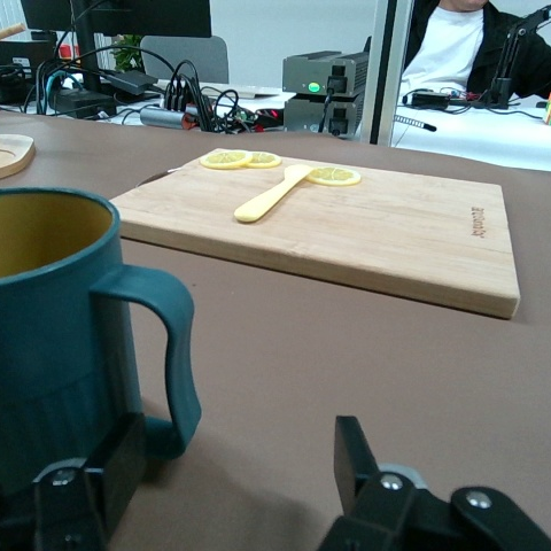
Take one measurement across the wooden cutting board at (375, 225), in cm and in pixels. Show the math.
Real size ≈ 33.0 cm
Edge pixels: (153, 179), (513, 254)
Size in the image = √((513 − 153)² + (254 − 179)²) = 368 px
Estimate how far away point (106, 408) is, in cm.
15.4
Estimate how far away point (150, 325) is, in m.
0.263
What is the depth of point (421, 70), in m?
1.488
